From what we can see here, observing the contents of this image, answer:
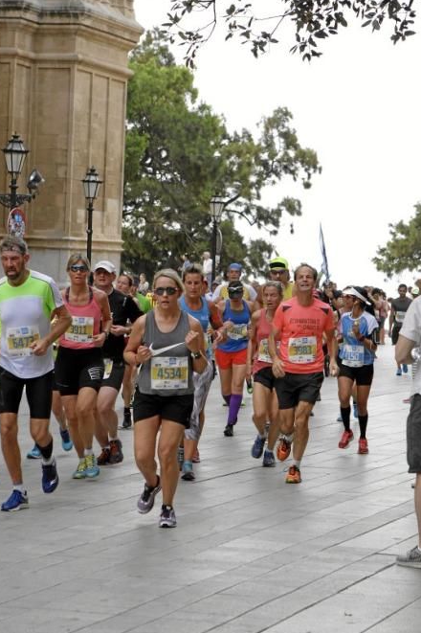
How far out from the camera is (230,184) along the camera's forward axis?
70.2 metres

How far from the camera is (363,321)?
50.9 ft

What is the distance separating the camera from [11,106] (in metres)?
37.4

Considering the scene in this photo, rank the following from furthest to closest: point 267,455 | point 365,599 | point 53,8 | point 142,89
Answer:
1. point 142,89
2. point 53,8
3. point 267,455
4. point 365,599

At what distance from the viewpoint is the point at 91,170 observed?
33.8 metres

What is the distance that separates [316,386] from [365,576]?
4.55 meters

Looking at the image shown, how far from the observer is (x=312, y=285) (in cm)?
1302

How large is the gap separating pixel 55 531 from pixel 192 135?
60.3m

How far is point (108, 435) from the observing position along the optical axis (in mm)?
13718

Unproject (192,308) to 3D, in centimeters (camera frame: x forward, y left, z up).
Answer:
(1324, 15, 7)

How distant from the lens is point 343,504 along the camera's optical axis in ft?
37.4

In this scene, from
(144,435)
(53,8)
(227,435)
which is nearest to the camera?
(144,435)

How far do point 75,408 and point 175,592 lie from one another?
4763 millimetres

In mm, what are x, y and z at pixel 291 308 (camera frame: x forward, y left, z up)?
(13173, -703, 67)

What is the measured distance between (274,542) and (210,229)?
2340 inches

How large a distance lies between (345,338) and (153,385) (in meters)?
5.53

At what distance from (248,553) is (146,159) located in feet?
205

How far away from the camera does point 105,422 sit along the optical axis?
13382 mm

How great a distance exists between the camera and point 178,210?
68.4 m

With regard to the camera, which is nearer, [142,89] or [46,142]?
[46,142]

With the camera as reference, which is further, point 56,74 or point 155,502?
point 56,74

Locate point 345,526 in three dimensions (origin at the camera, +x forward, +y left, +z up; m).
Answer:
(10.31, -0.92, -1.43)
